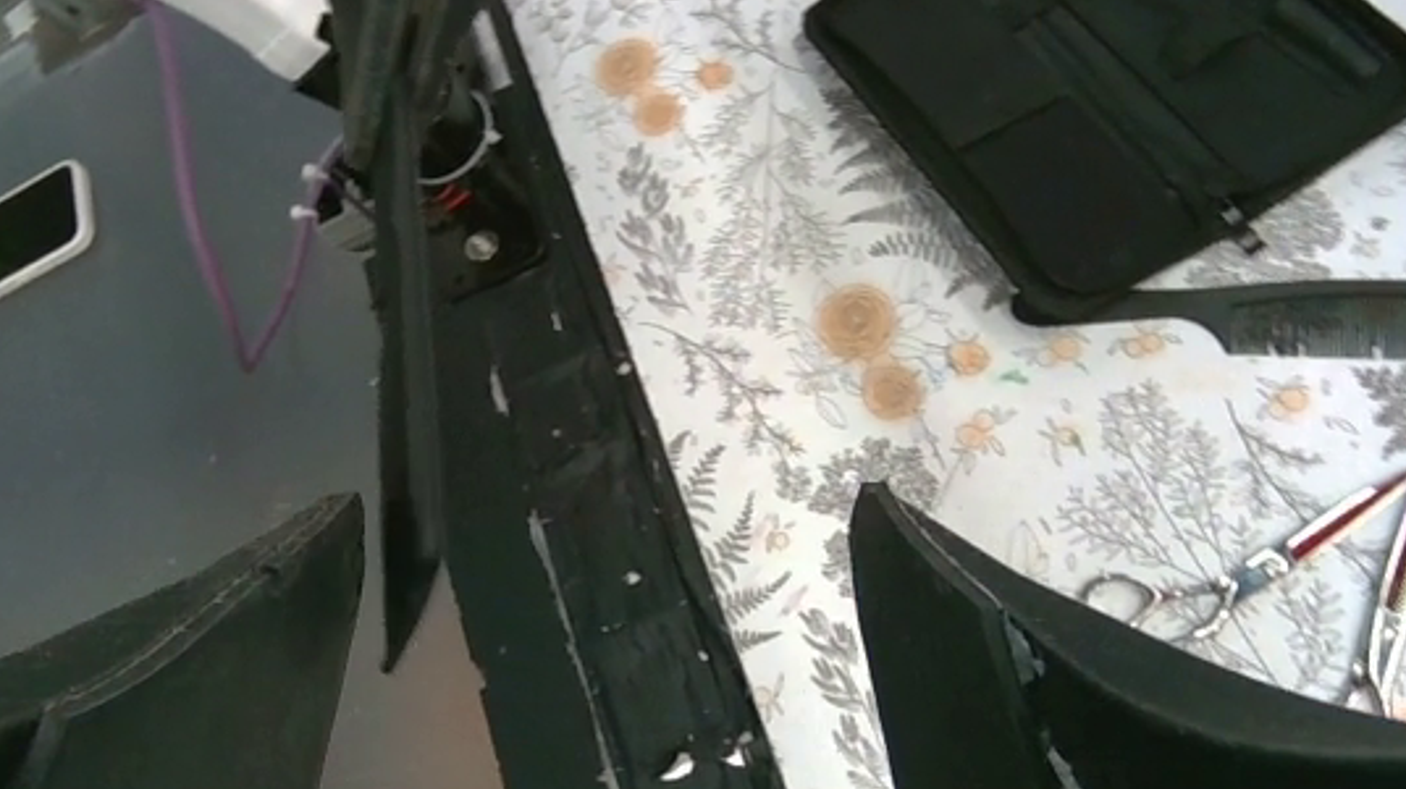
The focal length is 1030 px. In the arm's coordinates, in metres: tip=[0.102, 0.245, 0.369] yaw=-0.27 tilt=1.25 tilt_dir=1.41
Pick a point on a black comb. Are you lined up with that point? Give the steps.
Black comb: pixel (1318, 315)
Where the gripper would land if it went straight down: (867, 683)
Offset right in the picture ≈ 0.208 m
Offset up in the picture ≈ 0.151 m
Picture right, in the arm's axes = (cos(yaw), sin(yaw)) = (cos(-0.27), sin(-0.27)) = (0.964, -0.267)
Picture up, in the arm's axes = (-sin(yaw), cos(yaw)) = (0.267, 0.964)
Move = offset right · picture right + offset up · picture up = 0.208 · (0.964, -0.267) + 0.151 · (0.267, 0.964) = (0.241, 0.090) m
Target = tip + move = (0.102, 0.245) + (0.241, 0.090) = (0.343, 0.335) m
Length of the move = √(0.241² + 0.090²) = 0.257 m
Lined up (within 0.02 m)? 0.257 ≥ 0.02, so no
